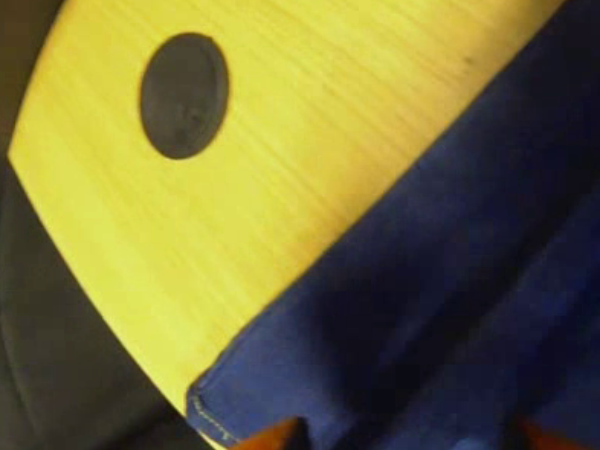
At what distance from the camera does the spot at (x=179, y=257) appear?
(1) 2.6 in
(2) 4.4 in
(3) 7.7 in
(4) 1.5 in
3
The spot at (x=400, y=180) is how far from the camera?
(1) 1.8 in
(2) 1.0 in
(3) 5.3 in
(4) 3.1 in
3
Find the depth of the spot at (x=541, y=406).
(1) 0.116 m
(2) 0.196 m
1
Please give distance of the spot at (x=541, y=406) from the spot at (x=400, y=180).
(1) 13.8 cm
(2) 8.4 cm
2
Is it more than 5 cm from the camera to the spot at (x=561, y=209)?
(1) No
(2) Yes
2
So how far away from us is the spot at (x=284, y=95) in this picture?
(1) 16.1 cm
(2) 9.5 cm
1
